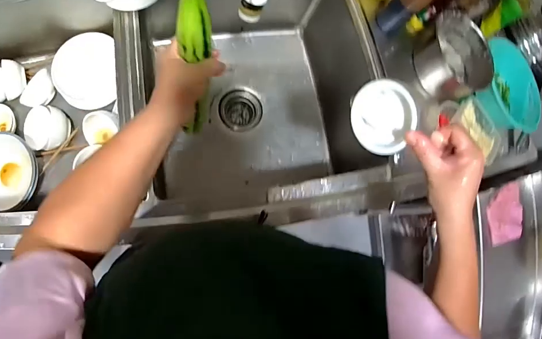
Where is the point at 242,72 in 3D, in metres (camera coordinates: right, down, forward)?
(-0.071, -0.261, 0.929)

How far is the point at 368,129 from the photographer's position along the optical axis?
0.383 metres

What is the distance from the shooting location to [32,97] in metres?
0.730

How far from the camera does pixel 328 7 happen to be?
80.2cm

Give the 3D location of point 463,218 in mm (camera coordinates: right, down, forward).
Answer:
(205, 54, 327)

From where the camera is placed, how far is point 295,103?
94.7 centimetres

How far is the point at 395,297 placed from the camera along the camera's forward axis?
26.2 centimetres

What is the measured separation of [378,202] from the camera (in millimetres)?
673

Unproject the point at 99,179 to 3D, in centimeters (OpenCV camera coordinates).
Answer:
(-16.6, 1.2, 31.7)

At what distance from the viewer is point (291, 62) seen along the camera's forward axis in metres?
0.952

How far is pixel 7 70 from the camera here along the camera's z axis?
26.56 inches

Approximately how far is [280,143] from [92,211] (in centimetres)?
65.2

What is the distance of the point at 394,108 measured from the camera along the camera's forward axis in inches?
14.78
